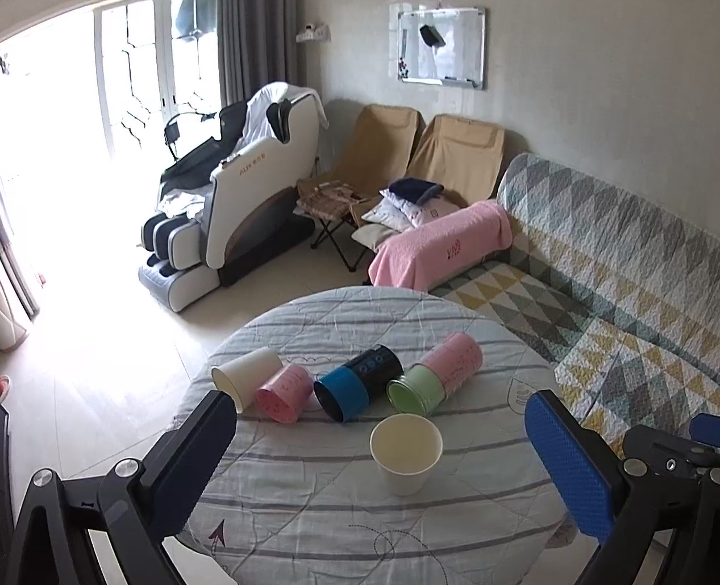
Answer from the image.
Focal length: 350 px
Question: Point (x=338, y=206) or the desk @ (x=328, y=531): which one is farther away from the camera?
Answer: point (x=338, y=206)

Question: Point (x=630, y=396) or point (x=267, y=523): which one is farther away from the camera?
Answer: point (x=630, y=396)

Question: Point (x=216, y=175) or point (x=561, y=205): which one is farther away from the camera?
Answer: point (x=216, y=175)

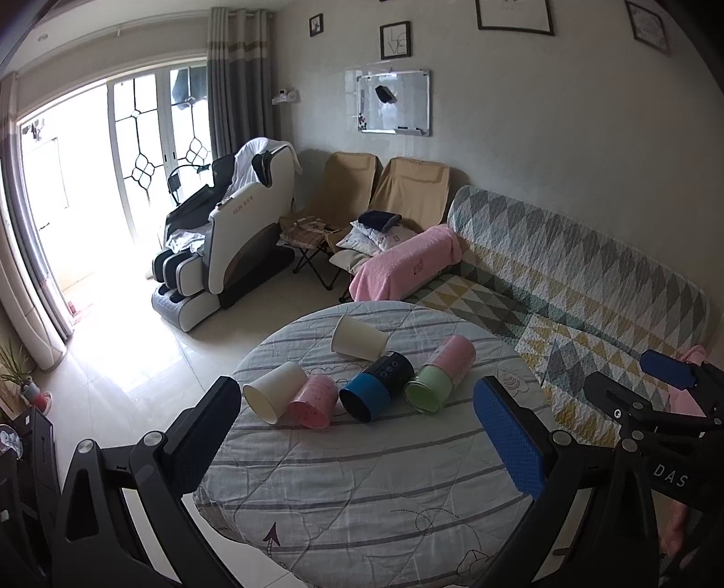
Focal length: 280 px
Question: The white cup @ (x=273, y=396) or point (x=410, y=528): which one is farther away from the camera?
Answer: white cup @ (x=273, y=396)

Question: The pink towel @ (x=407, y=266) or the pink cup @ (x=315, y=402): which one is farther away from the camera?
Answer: pink towel

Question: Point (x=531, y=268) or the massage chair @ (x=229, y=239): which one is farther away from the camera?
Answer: massage chair @ (x=229, y=239)

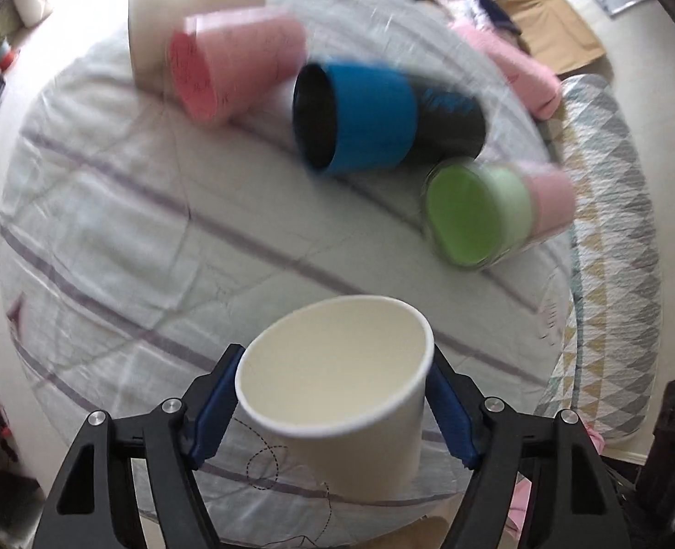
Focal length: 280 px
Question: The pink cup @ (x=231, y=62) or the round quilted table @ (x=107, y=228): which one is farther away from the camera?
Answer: round quilted table

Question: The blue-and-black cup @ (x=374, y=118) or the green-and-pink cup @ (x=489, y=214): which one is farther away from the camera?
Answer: green-and-pink cup

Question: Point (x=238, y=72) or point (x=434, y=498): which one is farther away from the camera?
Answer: point (x=434, y=498)

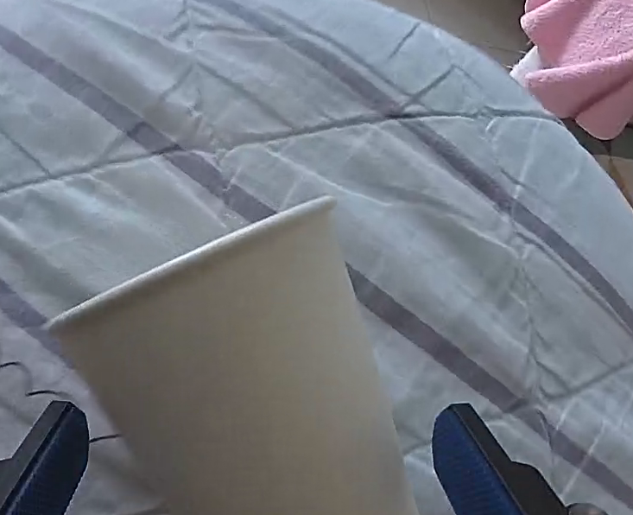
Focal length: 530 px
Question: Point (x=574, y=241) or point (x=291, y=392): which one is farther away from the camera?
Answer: point (x=574, y=241)

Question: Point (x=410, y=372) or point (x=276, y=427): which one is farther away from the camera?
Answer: point (x=410, y=372)

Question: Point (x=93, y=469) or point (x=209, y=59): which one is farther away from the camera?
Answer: point (x=209, y=59)

